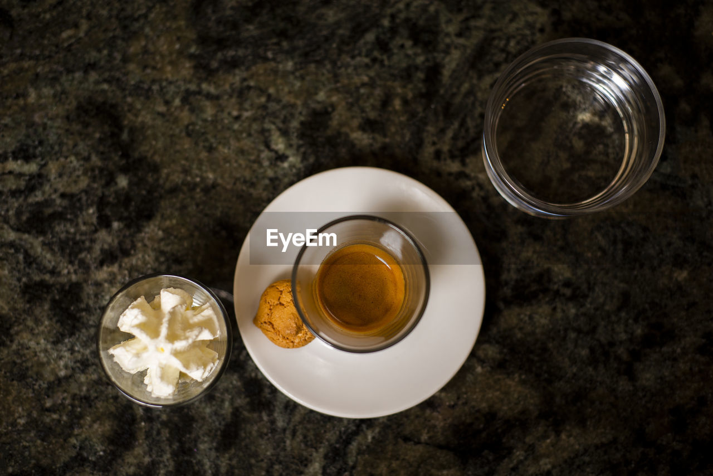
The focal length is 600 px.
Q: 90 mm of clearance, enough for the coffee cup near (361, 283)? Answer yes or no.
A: Yes.
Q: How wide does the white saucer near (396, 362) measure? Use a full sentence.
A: The real-world width of the white saucer near (396, 362) is close to 115 mm.
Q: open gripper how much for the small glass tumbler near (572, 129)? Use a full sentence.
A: Width-wise, the small glass tumbler near (572, 129) comes in at 91 mm.
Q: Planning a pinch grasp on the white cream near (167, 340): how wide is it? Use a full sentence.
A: Width-wise, the white cream near (167, 340) comes in at 46 mm.
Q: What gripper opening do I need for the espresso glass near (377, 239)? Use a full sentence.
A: Edge to edge, the espresso glass near (377, 239) spans 60 mm.
